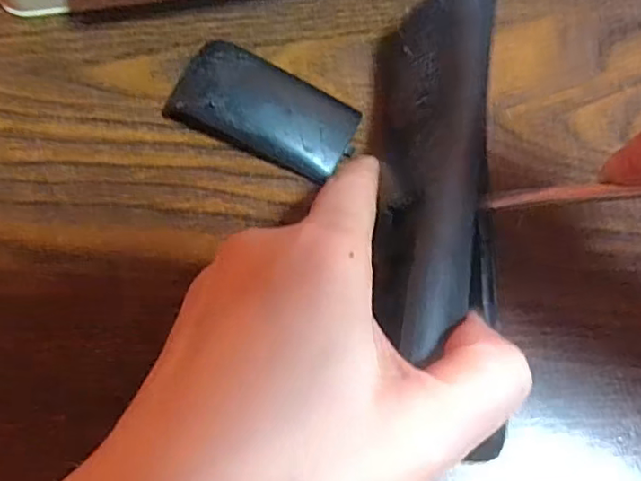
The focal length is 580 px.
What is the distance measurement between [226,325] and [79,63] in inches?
5.80

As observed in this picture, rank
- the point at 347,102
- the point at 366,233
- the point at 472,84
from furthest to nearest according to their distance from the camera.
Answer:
the point at 347,102 → the point at 472,84 → the point at 366,233

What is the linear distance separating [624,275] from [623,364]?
0.103 ft

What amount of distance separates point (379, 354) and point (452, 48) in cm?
10.6

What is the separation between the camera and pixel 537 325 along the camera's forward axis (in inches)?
7.88

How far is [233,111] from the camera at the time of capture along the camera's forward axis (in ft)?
0.682

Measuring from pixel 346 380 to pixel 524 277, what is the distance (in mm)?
103

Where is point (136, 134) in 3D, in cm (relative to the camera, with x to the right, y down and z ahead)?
(-6.9, -4.0, 22.0)

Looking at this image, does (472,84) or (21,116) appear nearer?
(472,84)

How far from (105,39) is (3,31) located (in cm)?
4.1

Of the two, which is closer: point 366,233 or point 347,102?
point 366,233

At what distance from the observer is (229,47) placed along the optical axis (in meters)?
0.214

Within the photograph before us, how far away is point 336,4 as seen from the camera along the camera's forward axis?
0.783 feet

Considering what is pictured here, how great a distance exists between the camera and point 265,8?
0.236m

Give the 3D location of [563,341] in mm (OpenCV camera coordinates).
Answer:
(83, 34, 199)

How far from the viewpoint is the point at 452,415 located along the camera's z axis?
126mm

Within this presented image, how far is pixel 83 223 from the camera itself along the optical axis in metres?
0.210

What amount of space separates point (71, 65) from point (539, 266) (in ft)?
0.636

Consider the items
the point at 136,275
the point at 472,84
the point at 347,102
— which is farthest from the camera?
the point at 347,102

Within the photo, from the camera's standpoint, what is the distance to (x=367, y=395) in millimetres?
128

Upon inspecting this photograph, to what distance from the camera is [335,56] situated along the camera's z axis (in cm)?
23.2

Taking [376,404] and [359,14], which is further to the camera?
[359,14]

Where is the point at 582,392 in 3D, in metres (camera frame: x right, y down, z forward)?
(0.087, 0.051, 0.195)
